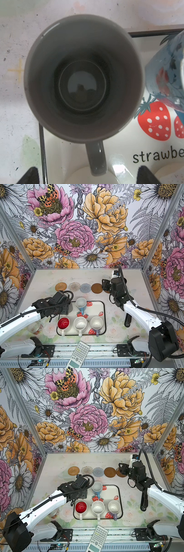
What's the depth to the spot at pixel (172,145) (cm)?
22.4 cm or so.

Could you work out the distance between the spot at pixel (167,171) and the spot at pixel (32,54) (cm)?
Around 20.5 cm, point to point.

What's the depth to the spot at pixel (94,133) (cm)?
Roughly 10.7 cm.

Of the two, the spot at pixel (167,171) and the spot at pixel (32,54), which is closest to the camera?
The spot at pixel (32,54) is in front.

Give me the range from the camera to the spot at pixel (38,27). Report lengths in cm.
Depth: 21.4 cm.

